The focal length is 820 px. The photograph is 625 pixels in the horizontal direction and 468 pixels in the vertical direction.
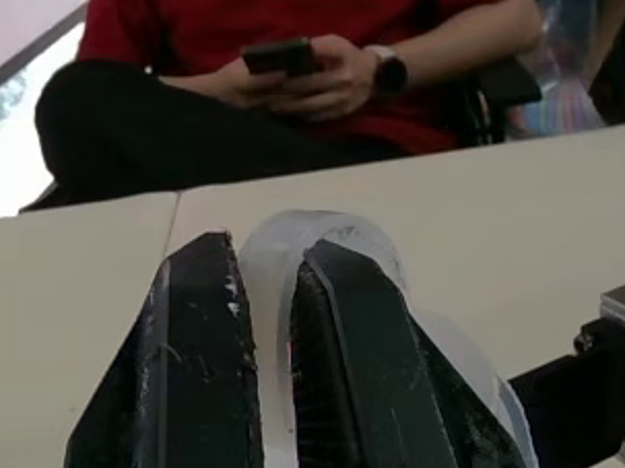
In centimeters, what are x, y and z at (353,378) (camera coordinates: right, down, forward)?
(0.3, 1.2, 7.1)

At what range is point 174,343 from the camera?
72mm

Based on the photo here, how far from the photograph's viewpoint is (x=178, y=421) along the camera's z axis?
64 mm

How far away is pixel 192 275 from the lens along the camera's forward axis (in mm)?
83

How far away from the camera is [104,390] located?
72mm

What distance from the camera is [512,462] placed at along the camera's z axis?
70 mm

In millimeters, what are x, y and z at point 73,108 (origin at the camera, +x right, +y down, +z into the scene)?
(-239, -126, 787)

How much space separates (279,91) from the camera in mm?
951

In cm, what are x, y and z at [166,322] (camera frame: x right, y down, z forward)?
(-1.4, 0.8, 7.5)

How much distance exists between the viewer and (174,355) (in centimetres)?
7.1

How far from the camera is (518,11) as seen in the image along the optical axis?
41.29 inches

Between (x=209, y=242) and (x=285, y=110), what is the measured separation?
0.879 metres

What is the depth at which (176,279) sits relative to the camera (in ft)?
0.269

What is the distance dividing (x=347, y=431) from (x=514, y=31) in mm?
1037
